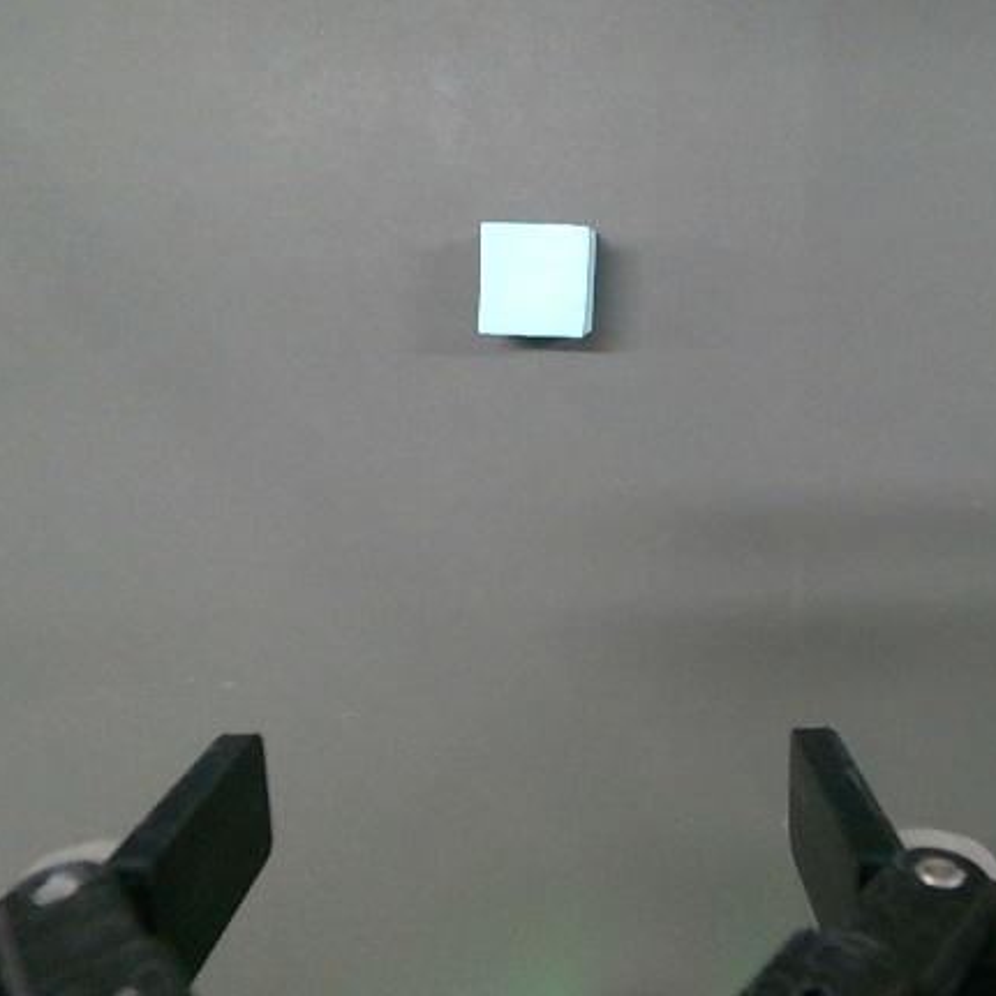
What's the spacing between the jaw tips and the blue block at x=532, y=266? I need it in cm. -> Around 35.4cm to the blue block at x=532, y=266.
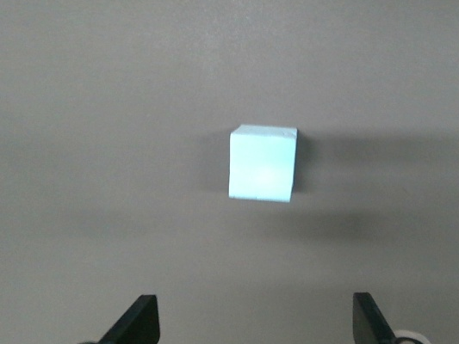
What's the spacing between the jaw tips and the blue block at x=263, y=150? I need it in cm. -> Around 16.4cm to the blue block at x=263, y=150.
